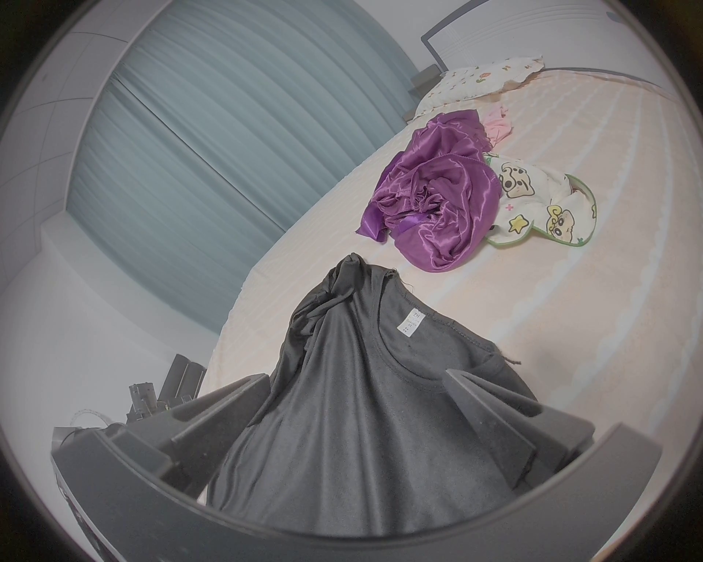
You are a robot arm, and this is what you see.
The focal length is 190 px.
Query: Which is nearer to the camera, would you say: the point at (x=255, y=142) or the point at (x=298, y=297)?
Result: point at (x=298, y=297)
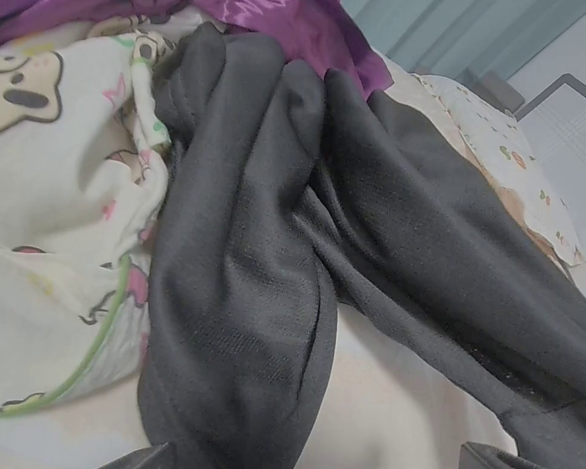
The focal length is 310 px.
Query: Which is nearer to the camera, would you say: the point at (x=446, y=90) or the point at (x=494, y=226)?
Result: point at (x=494, y=226)
